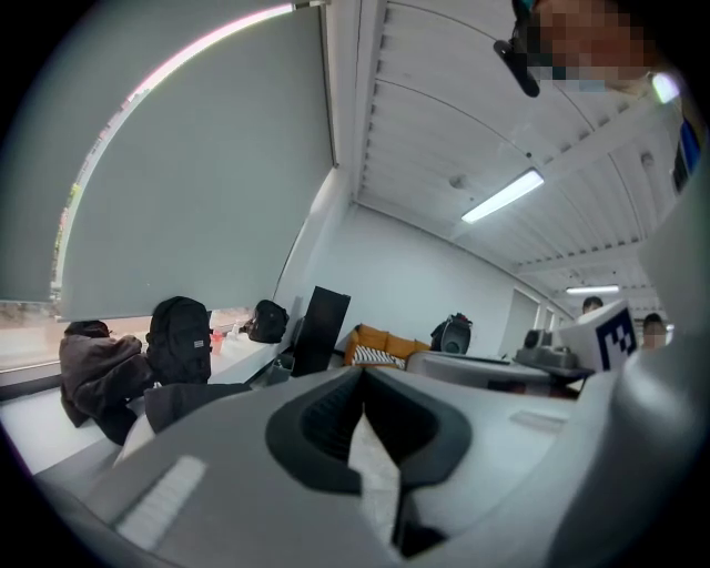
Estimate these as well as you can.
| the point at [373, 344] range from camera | 2.579 m |
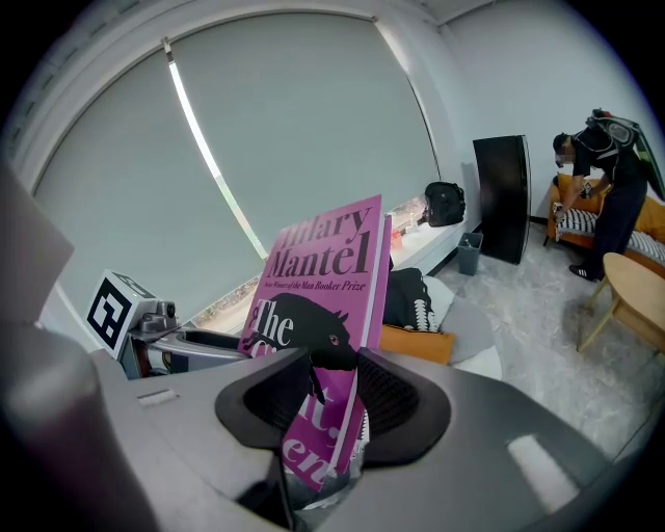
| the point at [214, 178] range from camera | 0.643 m |
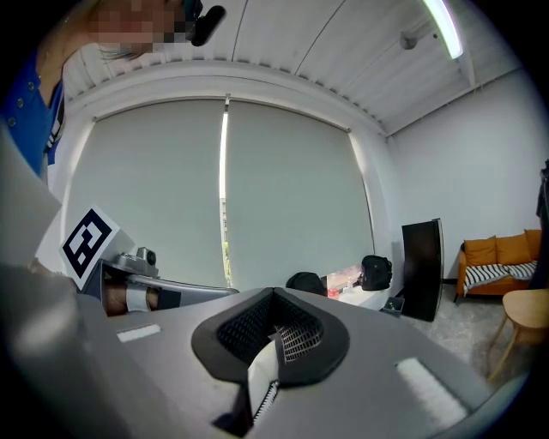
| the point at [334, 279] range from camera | 1.233 m |
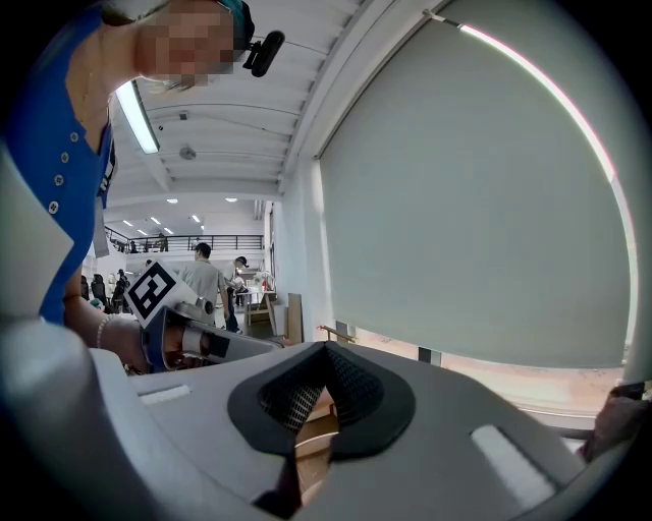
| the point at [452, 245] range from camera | 0.516 m |
